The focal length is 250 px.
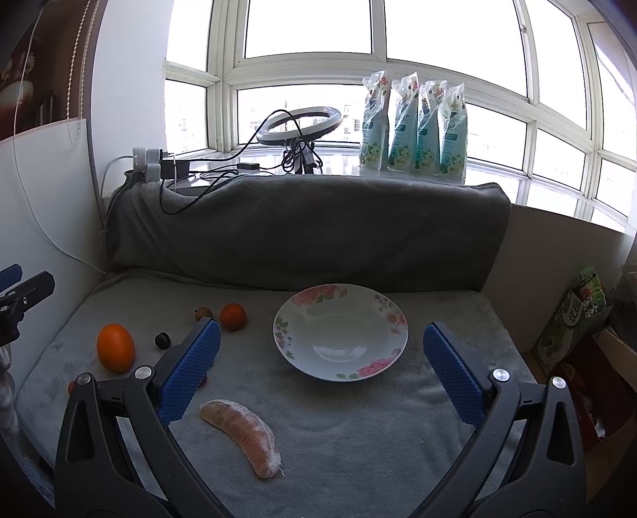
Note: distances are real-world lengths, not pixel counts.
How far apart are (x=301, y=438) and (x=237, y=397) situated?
0.294ft

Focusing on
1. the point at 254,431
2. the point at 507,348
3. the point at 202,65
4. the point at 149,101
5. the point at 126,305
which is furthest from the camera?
the point at 202,65

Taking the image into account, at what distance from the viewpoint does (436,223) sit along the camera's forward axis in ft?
1.153

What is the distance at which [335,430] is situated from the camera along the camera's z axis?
0.205m

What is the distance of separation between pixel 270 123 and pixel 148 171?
425 millimetres

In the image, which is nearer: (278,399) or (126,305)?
(278,399)

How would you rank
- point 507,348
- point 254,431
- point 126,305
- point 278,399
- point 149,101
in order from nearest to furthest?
point 254,431, point 278,399, point 507,348, point 126,305, point 149,101

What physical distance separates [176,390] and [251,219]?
31.0 cm

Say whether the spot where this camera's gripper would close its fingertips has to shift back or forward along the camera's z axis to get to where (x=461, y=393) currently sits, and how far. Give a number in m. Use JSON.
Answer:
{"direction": "back", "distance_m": 0.062}

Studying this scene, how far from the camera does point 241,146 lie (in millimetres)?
1060

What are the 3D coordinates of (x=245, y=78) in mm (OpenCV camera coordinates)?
(-335, -781, 867)

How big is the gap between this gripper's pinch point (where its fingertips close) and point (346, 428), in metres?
0.169

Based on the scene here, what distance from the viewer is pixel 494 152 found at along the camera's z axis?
972mm

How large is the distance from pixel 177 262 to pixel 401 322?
40.6cm

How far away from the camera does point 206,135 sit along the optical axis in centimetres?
96.0

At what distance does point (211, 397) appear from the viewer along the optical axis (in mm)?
233

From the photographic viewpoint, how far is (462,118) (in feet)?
1.350

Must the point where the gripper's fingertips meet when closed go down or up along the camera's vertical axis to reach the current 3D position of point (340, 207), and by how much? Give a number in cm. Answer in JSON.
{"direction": "up", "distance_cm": 10.1}

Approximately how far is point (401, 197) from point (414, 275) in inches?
5.61

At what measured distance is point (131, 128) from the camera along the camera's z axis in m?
0.442

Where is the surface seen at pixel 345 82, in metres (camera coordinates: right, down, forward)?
(0.112, -0.743, 0.888)

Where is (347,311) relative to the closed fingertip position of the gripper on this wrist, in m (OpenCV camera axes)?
(0.041, 0.054, 0.236)

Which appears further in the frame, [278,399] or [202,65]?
[202,65]

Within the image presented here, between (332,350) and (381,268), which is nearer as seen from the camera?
(332,350)

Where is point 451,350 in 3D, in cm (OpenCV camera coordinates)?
(5.1, 3.9, 8.0)

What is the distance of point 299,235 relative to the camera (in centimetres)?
37.4

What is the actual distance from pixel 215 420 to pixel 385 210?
13.93 inches
